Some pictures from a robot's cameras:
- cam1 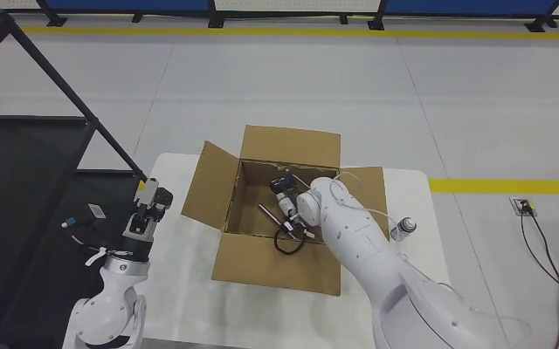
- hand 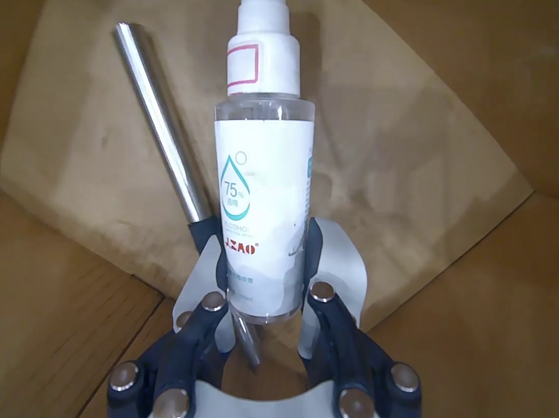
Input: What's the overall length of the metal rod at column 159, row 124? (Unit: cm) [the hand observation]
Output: 11.0
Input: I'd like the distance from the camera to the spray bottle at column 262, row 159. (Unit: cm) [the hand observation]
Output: 8.4
